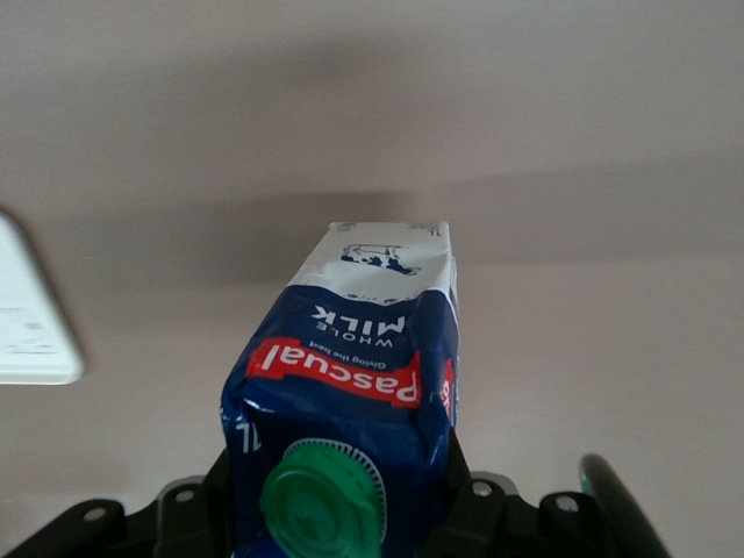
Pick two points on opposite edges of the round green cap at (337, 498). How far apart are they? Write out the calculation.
Real size: about 2.9 cm
Edges: (260, 498), (381, 498)
Size in pixels = 381 - 260 = 121 px
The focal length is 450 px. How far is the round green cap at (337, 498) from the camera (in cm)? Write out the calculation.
Depth = focal length * real size / size in pixels = 450 * 2.9 / 121 = 10.8 cm
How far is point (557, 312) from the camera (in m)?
0.418
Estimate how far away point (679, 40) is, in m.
0.300
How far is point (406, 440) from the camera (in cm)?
10.7
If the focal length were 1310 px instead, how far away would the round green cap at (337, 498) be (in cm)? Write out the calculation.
Depth = focal length * real size / size in pixels = 1310 * 2.9 / 121 = 31.4 cm
